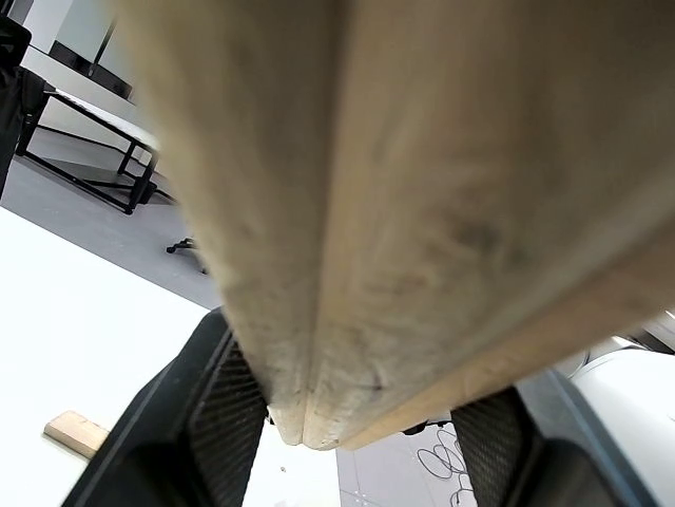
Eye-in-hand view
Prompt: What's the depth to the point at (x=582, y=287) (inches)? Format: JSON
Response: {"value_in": 1.7}

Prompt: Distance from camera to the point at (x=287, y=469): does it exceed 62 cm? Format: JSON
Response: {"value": false}

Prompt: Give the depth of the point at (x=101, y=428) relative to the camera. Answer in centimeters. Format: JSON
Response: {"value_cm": 29.4}

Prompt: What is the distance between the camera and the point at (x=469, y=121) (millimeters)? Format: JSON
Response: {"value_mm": 38}

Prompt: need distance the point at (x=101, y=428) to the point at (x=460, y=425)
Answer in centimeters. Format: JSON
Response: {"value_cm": 35.0}

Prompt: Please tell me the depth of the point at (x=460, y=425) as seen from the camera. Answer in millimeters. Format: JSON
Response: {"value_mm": 77}

